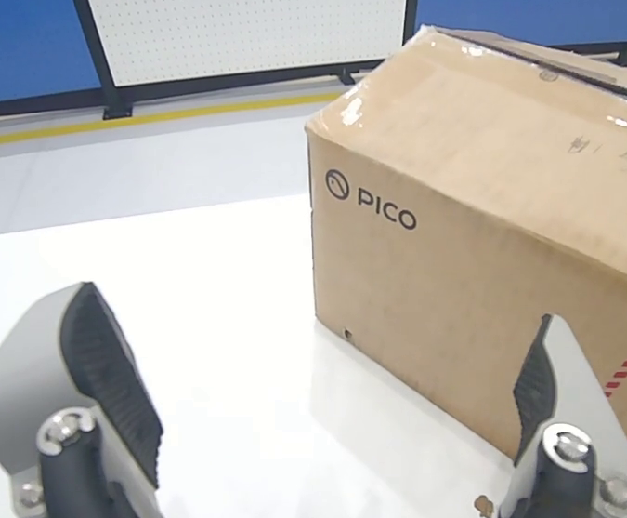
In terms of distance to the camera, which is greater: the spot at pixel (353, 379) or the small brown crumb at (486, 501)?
the spot at pixel (353, 379)
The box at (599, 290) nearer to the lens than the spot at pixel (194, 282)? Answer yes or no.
yes
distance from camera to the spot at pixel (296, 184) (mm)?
~1753 mm
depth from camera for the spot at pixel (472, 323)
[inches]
~9.4 in
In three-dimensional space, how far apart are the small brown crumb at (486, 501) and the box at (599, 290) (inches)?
~6.0 in
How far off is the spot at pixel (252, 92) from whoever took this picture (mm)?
~2440 mm
